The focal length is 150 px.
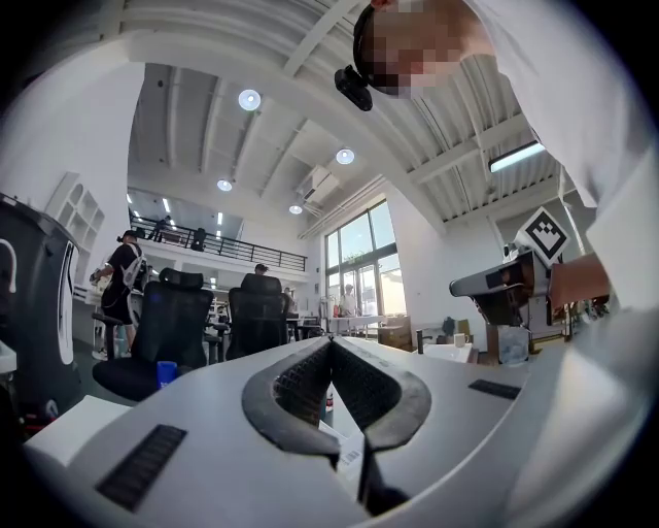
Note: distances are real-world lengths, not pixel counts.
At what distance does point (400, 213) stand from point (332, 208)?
297.0 centimetres

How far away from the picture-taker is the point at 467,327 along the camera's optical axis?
2.42 m

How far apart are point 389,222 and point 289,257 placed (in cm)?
457.5

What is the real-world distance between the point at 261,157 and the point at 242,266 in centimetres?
416.9

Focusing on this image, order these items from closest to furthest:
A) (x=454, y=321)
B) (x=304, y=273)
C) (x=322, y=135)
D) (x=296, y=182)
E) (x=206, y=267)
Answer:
1. (x=454, y=321)
2. (x=322, y=135)
3. (x=206, y=267)
4. (x=296, y=182)
5. (x=304, y=273)

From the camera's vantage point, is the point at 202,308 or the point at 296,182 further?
the point at 296,182

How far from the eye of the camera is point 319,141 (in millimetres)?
4399

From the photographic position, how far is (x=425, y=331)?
3035 mm

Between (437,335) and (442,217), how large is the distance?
2613 millimetres

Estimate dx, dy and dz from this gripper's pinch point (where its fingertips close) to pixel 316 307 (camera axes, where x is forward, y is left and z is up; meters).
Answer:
(6.238, 0.460, -1.796)

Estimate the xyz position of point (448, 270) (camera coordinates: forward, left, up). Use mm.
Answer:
(3003, -2724, -163)

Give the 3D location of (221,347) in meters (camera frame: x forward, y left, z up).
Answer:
(0.756, 0.624, -0.494)

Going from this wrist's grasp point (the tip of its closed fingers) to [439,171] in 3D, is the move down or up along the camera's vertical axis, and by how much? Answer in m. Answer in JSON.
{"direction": "up", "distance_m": 1.270}

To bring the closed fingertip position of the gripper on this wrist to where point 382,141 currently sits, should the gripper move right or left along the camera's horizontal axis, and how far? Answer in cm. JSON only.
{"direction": "right", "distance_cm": 63.5}

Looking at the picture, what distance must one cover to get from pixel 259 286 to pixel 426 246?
149.61 inches

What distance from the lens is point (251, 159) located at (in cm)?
486.7

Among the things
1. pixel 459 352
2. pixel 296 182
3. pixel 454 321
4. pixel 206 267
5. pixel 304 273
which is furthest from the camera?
pixel 304 273

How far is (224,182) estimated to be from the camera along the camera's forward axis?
4263 mm

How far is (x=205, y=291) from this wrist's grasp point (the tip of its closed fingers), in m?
1.35

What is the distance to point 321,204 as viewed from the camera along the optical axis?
6815mm

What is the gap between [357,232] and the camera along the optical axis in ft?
19.21

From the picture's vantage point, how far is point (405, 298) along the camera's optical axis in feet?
12.19

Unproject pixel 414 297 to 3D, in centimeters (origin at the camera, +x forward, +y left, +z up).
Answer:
(353.0, -215.4, -84.4)

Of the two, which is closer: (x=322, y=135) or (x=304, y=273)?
(x=322, y=135)

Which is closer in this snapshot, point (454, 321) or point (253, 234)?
point (454, 321)

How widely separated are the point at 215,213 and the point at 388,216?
6.75 meters

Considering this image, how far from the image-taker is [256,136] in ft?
13.44
